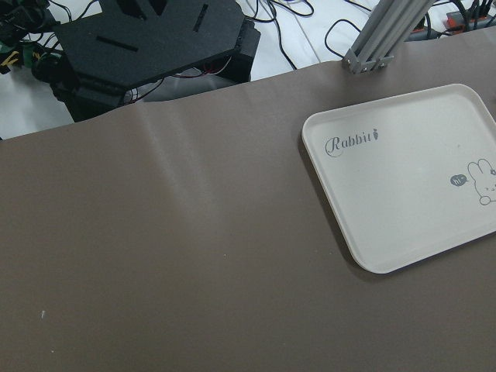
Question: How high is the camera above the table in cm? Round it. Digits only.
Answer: 40

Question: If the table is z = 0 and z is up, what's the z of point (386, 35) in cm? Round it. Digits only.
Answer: 7

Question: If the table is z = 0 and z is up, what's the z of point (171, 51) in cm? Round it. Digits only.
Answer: 2

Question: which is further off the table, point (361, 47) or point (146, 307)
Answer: point (361, 47)

